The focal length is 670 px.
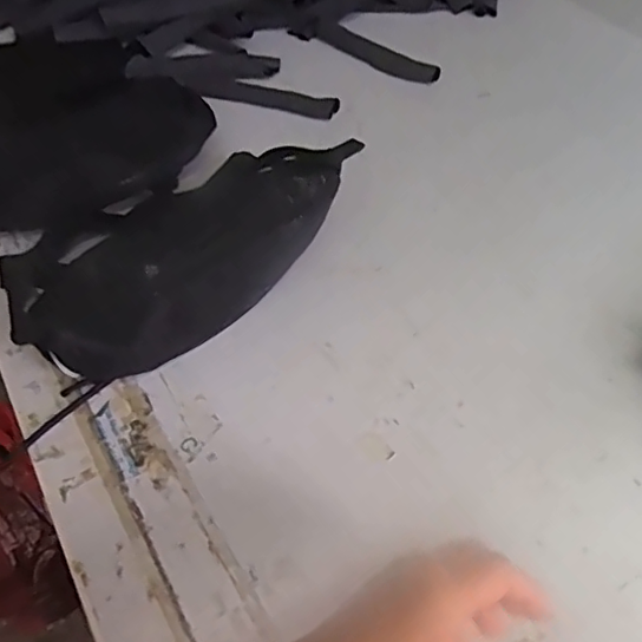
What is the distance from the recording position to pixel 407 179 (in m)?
0.716

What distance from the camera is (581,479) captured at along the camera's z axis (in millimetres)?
478

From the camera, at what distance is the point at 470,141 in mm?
772

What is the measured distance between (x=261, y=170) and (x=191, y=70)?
1.036 ft

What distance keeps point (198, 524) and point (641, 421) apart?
0.341 metres

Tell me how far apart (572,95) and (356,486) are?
23.40 inches

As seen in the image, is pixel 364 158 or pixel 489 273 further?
pixel 364 158

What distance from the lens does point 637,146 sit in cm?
75.1

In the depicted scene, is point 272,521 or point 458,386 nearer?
point 272,521

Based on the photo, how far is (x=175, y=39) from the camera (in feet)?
2.938

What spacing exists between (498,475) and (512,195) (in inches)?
13.91

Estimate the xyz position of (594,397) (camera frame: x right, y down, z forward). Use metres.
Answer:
(0.218, 0.061, 0.528)

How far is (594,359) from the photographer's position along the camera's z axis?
21.86 inches

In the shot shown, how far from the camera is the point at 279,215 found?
0.565 m

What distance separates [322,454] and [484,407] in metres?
0.133

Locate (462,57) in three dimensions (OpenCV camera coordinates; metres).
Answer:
(0.182, -0.340, 0.859)

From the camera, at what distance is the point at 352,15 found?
0.920 m

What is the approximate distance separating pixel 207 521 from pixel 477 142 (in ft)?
1.741

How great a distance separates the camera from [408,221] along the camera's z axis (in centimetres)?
66.7

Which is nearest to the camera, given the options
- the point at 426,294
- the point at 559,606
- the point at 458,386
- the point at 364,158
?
the point at 559,606

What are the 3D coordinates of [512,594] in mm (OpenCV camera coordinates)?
(86, 123, 298)

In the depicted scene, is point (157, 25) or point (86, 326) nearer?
point (86, 326)

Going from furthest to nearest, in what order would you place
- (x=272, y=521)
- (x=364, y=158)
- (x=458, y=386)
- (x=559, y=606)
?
(x=364, y=158) > (x=458, y=386) > (x=272, y=521) > (x=559, y=606)
